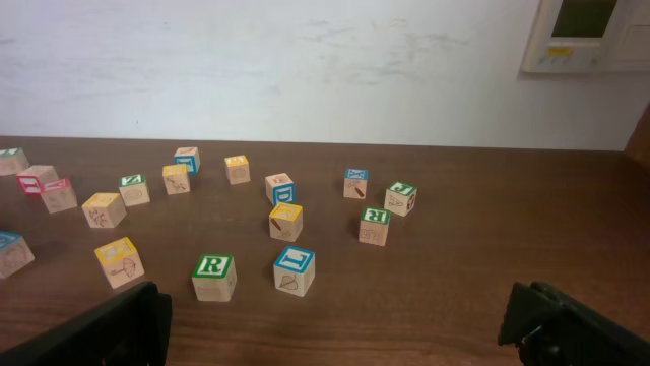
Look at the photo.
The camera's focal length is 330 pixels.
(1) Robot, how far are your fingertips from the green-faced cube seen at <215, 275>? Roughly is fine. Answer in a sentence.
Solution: The fingertips are 23 cm from the green-faced cube seen at <215, 275>.
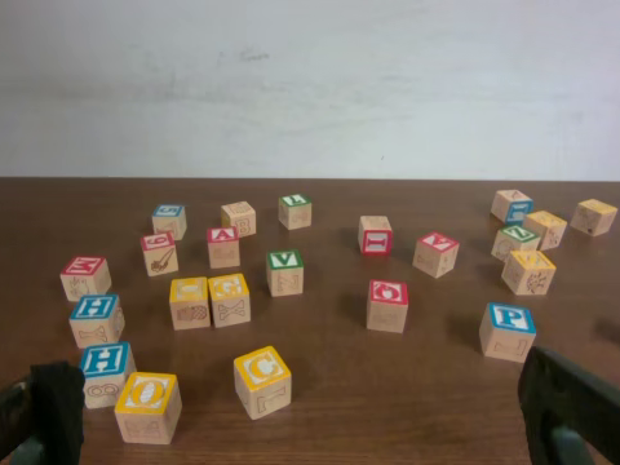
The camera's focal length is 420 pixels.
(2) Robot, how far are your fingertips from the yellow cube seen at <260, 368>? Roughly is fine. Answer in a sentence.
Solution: The fingertips are 19 cm from the yellow cube seen at <260, 368>.
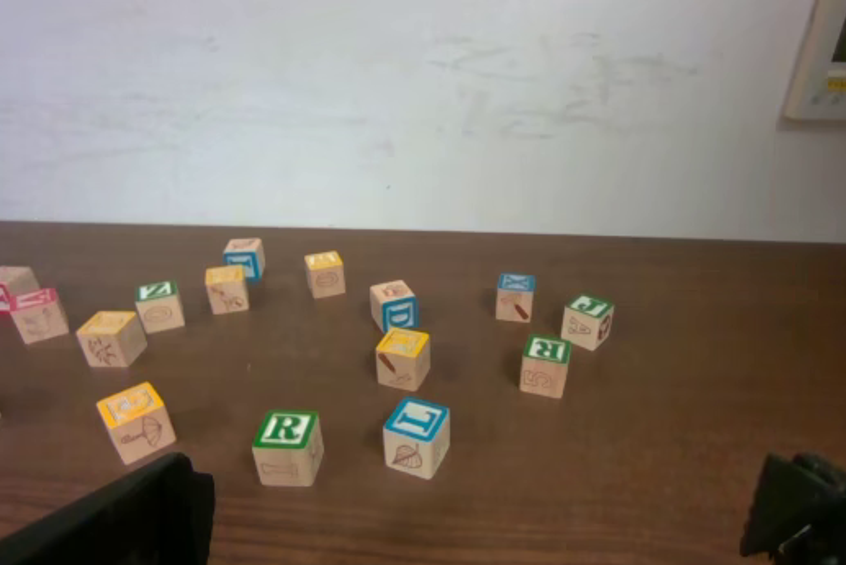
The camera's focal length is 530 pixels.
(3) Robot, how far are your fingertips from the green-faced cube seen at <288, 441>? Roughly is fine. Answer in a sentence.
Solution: The fingertips are 23 cm from the green-faced cube seen at <288, 441>.
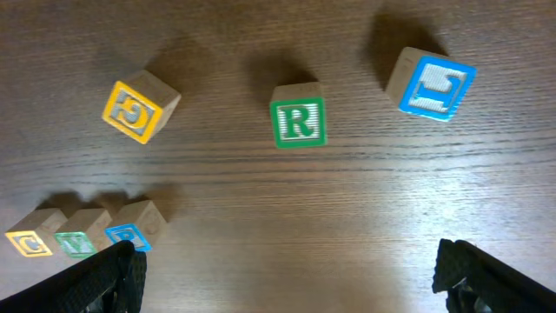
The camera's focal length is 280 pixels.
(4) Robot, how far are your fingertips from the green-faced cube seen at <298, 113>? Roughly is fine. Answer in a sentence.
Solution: The fingertips are 9 cm from the green-faced cube seen at <298, 113>.
